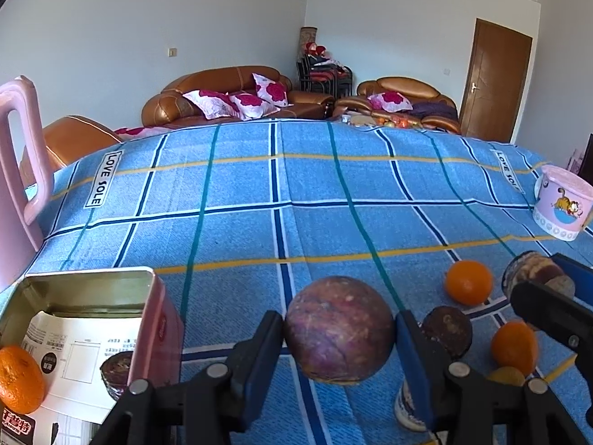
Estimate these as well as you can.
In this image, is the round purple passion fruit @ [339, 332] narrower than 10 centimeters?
yes
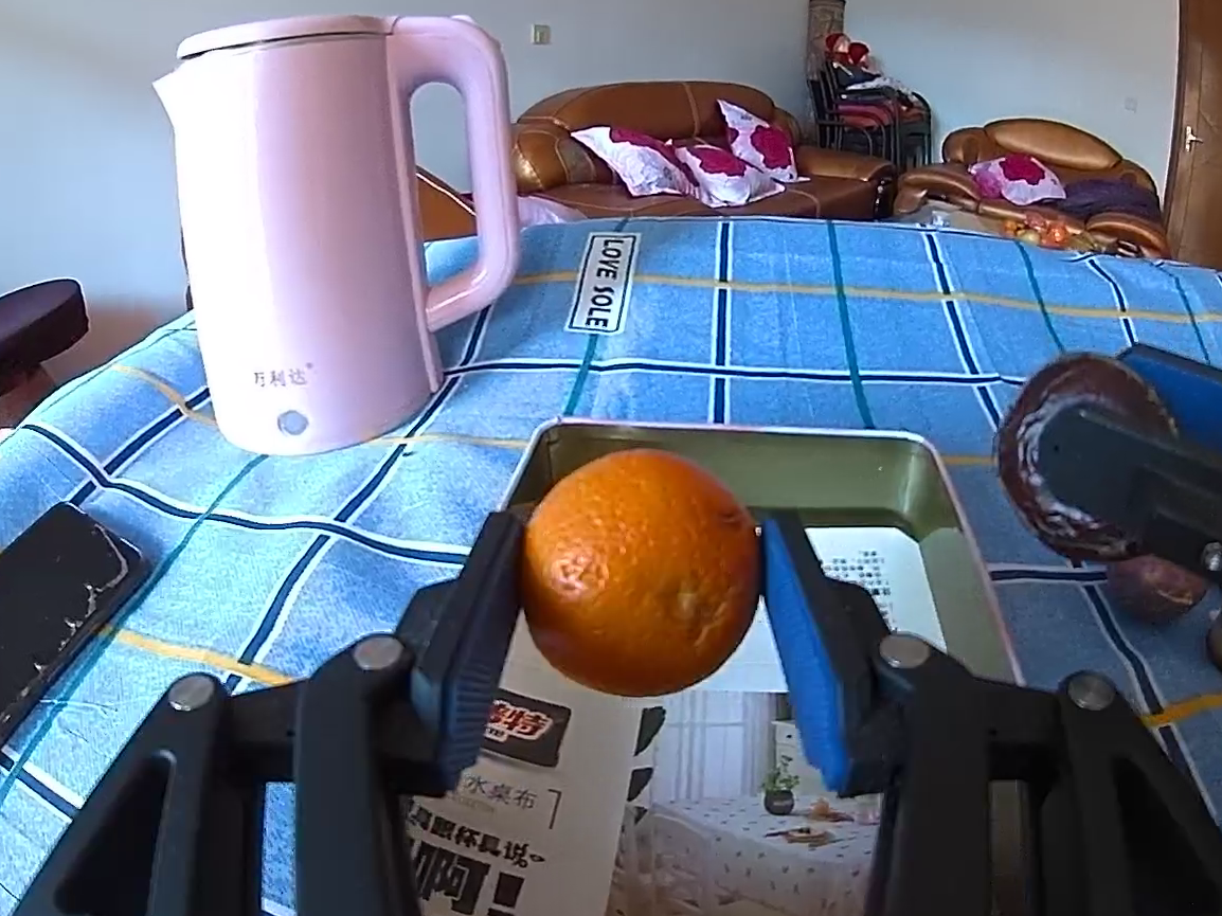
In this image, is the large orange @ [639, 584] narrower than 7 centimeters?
yes
